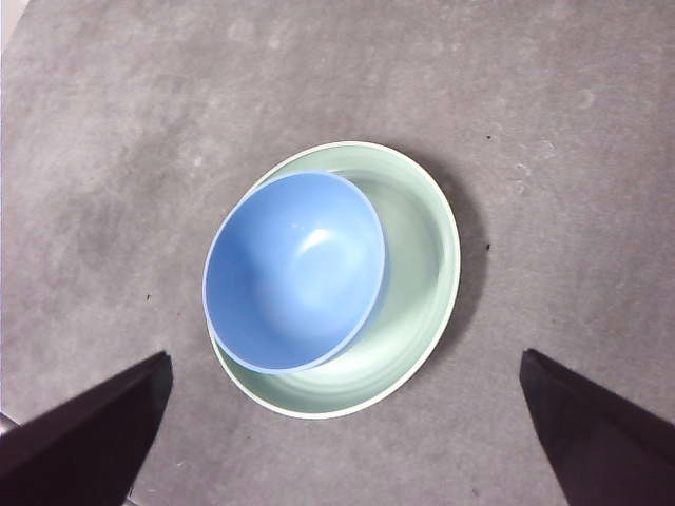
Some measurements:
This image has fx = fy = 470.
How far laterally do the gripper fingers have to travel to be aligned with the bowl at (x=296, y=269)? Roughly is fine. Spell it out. left: four centimetres
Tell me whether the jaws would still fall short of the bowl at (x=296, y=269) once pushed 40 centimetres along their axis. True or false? false
